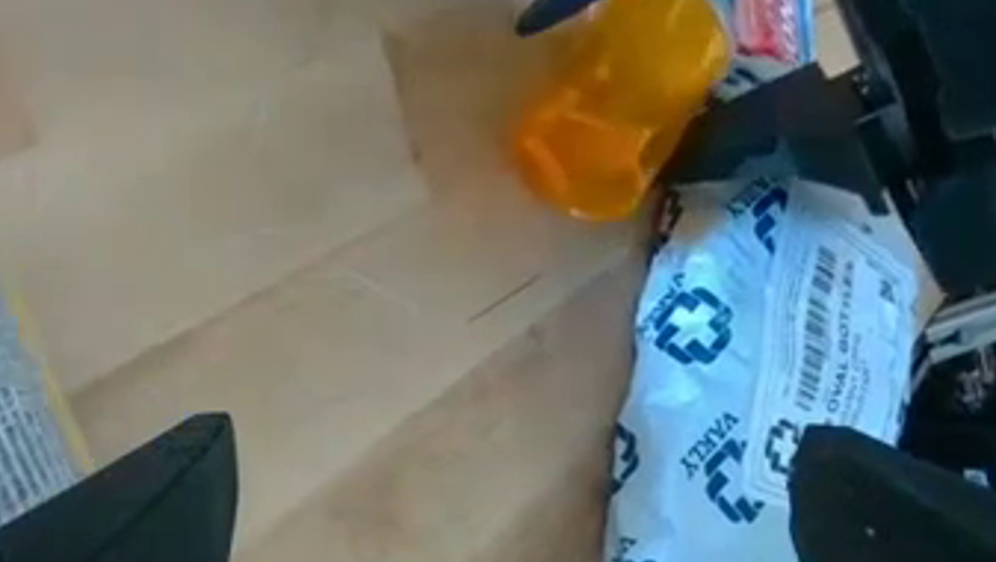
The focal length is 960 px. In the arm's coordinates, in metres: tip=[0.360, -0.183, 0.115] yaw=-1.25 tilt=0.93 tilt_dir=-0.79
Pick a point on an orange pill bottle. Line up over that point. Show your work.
Orange pill bottle: pixel (613, 102)
Spot straight below the gripper: (14, 399)
Error right in the image ≈ 0.171 m
Error up in the image ≈ 0.081 m
Image right, in the arm's axes = (cos(yaw), sin(yaw)) = (cos(-1.25), sin(-1.25)) = (0.315, -0.949)
Image up, in the arm's axes = (-sin(yaw), cos(yaw)) = (0.949, 0.315)
Move = error right × image right + error up × image up = 0.171 × (0.315, -0.949) + 0.081 × (0.949, 0.315) = (0.131, -0.137) m
New position = tip + move = (0.360, -0.183) + (0.131, -0.137) = (0.491, -0.320) m
Length of the move = √(0.131² + (-0.137)²) = 0.190 m
Lined up to begin with (within 0.02 m)? 0.190 ≥ 0.02, so no
